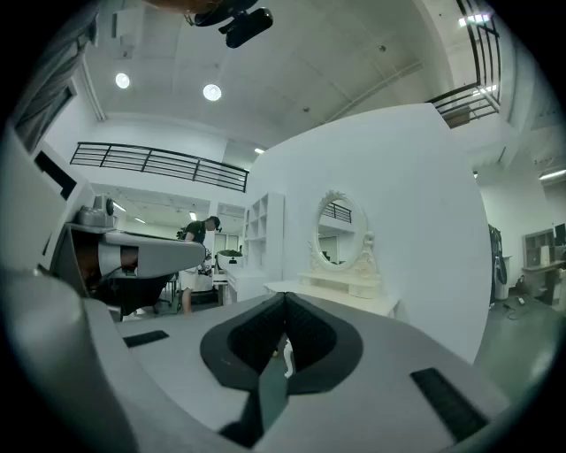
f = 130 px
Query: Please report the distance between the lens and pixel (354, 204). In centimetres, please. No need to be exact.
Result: 97
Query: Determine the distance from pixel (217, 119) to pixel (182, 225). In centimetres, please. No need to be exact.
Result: 400
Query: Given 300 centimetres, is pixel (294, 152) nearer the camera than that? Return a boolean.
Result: true
